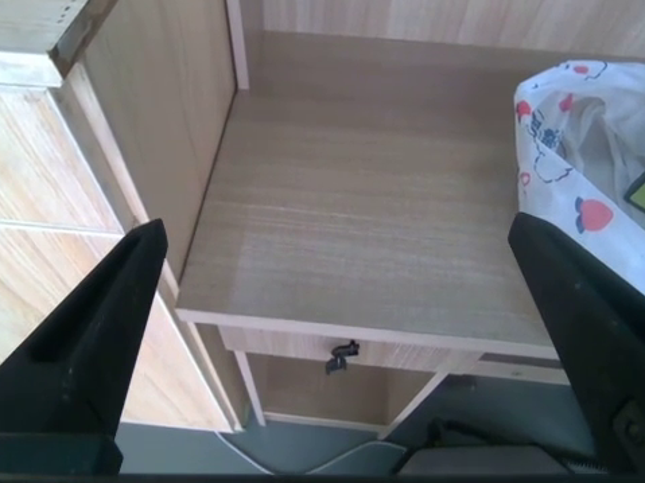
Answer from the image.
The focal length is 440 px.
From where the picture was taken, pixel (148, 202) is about 331 millimetres away.
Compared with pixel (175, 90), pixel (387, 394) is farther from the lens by 589 millimetres.
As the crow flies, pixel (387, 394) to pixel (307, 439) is 216 millimetres.
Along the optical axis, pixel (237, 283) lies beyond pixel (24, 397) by 361 millimetres.
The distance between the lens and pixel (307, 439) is 1004 millimetres.
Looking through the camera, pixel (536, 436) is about 1058 millimetres away.
